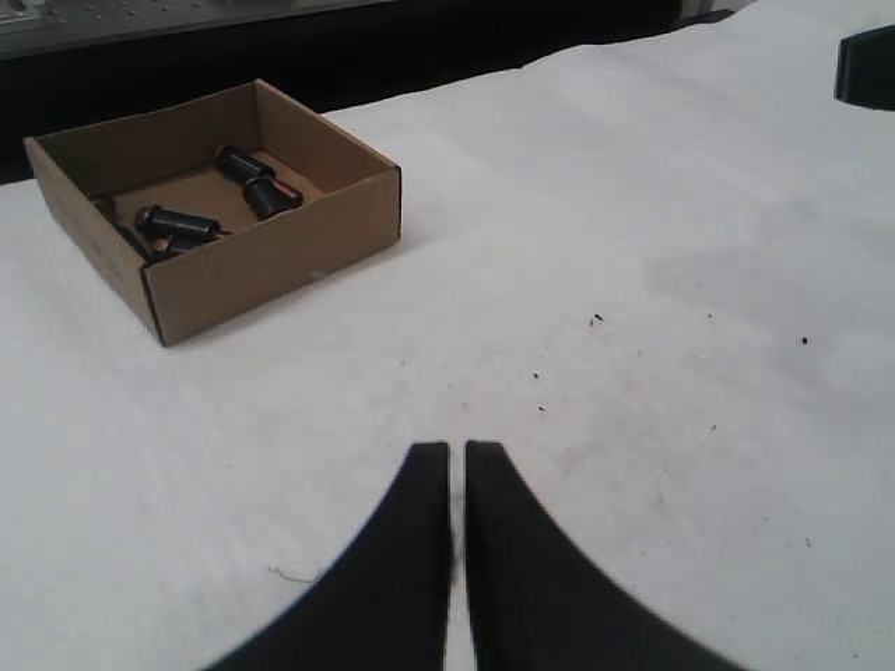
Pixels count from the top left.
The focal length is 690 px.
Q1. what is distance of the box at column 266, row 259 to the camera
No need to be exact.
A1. 35 centimeters

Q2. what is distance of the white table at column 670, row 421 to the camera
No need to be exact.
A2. 32 centimeters

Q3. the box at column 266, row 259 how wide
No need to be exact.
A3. 16 centimeters

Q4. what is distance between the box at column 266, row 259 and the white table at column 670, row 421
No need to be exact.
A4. 21 centimeters

